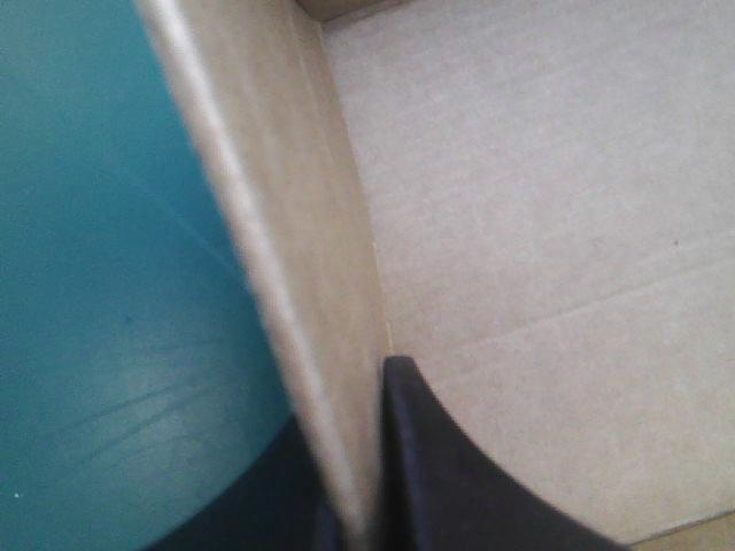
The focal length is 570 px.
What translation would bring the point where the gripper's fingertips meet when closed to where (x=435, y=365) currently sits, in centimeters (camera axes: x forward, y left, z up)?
(5.9, -2.1, -0.6)

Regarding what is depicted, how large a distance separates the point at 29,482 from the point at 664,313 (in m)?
0.21

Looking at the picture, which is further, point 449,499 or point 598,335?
point 598,335

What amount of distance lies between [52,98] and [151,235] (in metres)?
0.05

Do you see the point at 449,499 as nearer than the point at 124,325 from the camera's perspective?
Yes

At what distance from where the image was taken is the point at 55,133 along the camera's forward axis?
18.0cm

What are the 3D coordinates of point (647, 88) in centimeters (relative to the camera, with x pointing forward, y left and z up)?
(16.9, -8.4, 4.7)

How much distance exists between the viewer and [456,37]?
169 mm

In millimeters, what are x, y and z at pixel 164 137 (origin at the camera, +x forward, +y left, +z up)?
(179, 62, 35)

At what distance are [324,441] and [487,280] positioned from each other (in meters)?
0.10

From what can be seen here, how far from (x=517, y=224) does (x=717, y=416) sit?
0.283ft

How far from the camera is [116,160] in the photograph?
0.18m

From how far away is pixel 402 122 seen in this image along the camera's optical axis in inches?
6.78

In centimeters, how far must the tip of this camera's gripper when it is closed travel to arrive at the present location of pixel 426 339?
6.1

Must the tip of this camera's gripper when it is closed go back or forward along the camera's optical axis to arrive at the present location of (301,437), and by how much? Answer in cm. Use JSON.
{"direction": "back", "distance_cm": 3.5}

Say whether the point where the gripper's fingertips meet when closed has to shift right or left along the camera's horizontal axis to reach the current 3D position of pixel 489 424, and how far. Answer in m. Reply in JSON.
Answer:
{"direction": "right", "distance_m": 0.038}

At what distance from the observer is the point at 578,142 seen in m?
0.17

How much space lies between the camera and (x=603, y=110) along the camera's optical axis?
0.17 m

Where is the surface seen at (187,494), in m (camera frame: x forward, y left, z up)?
(0.189, 0.058, -0.081)

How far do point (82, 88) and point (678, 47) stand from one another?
180 millimetres

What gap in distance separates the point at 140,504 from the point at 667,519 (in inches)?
6.67

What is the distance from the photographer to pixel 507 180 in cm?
17.3

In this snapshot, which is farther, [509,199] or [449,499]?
[509,199]

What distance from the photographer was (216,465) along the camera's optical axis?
18.7 centimetres

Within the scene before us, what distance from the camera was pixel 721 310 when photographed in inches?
6.86
